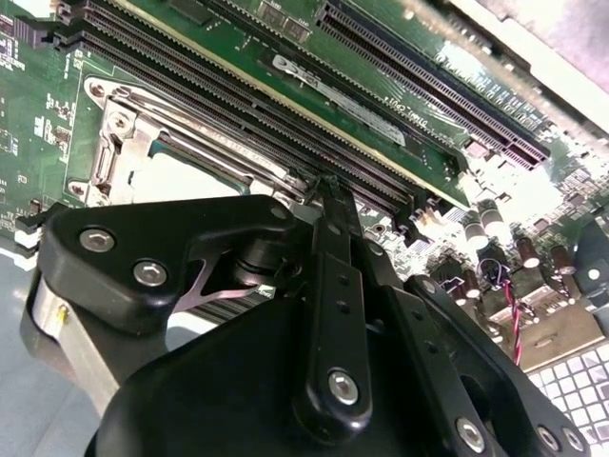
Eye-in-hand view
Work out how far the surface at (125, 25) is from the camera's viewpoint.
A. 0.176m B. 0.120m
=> B
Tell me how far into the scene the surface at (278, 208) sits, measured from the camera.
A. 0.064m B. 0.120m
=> B
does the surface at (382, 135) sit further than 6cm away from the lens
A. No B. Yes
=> B
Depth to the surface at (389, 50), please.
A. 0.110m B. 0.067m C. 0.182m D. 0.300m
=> A
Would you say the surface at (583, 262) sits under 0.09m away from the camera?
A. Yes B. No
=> B
